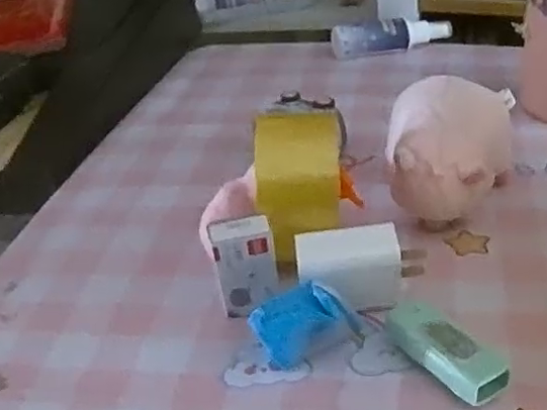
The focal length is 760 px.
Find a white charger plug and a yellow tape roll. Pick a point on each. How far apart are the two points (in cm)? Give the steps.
White charger plug: at (351, 266), depth ~ 37.9 cm
Yellow tape roll: at (297, 175), depth ~ 38.0 cm
Gap in the image plane ~ 5.4 cm
Depth gap = 38.0 - 37.9 = 0.1 cm
Distance = sqrt(gap in the image plane**2 + depth gap**2) = sqrt(5.4**2 + 0.1**2) = 5.4 cm
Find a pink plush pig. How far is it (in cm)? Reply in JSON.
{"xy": [452, 155], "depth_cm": 42.9}
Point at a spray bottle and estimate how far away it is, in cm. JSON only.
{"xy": [391, 36], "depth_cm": 71.2}
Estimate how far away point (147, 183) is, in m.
0.531
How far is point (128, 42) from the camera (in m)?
0.666
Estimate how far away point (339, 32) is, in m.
0.702
